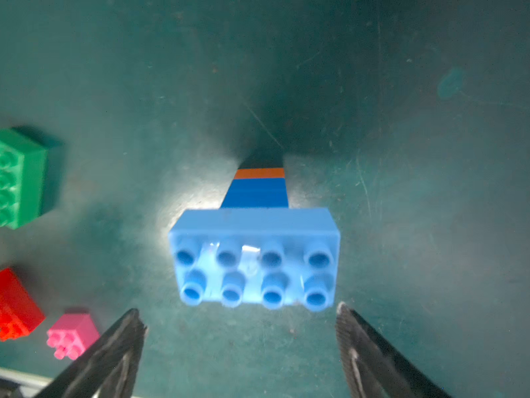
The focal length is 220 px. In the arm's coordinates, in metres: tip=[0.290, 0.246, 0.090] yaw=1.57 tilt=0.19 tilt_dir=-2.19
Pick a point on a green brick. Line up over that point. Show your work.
Green brick: pixel (9, 169)
Going straight down, the gripper lands at: (251, 226)
Error right in the picture ≈ -0.180 m
Error up in the picture ≈ 0.040 m
Picture right, in the arm's axes = (cos(yaw), sin(yaw)) = (cos(1.57), sin(1.57)) = (0.001, 1.000)
Picture up, in the arm's axes = (-sin(yaw), cos(yaw)) = (-1.000, 0.001)
Move = error right × picture right + error up × picture up = -0.180 × (0.001, 1.000) + 0.040 × (-1.000, 0.001) = (-0.040, -0.180) m
Goal = tip + move = (0.290, 0.246) + (-0.040, -0.180) = (0.250, 0.066) m
Distance to move = √((-0.040)² + (-0.180)²) = 0.184 m
Lined up before moving (within 0.02 m)? 0.184 ≥ 0.02, so no
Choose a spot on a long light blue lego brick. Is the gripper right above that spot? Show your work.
Long light blue lego brick: pixel (261, 256)
Going straight down, the gripper lands at: (251, 226)
Error right in the picture ≈ 0.010 m
Error up in the picture ≈ 0.033 m, ignoring height (the point only appears below the landing spot because of the viewpoint)
Picture right, in the arm's axes = (cos(yaw), sin(yaw)) = (cos(1.57), sin(1.57)) = (0.001, 1.000)
Picture up, in the arm's axes = (-sin(yaw), cos(yaw)) = (-1.000, 0.001)
Move = error right × picture right + error up × picture up = 0.010 × (0.001, 1.000) + 0.033 × (-1.000, 0.001) = (-0.033, 0.010) m
Goal = tip + move = (0.290, 0.246) + (-0.033, 0.010) = (0.257, 0.256) m
Distance to move = √((-0.033)² + 0.010²) = 0.034 m
Lined up (within 0.02 m)? 0.034 ≥ 0.02, so no
